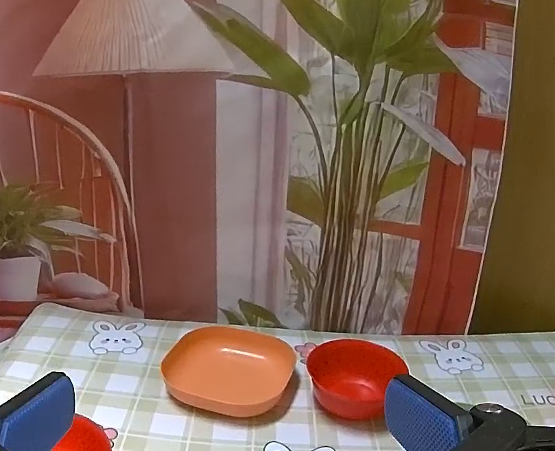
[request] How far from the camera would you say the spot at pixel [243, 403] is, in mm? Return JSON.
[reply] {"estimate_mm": 532}
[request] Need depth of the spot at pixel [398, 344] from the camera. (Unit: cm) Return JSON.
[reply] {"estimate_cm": 68.4}
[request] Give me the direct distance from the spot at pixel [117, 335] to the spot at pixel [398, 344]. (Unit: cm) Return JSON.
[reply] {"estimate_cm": 37.5}
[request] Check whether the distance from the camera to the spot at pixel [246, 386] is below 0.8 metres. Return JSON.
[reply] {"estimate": true}
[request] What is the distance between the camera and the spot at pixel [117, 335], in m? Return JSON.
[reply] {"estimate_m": 0.645}
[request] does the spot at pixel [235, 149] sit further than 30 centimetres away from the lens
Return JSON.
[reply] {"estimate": true}
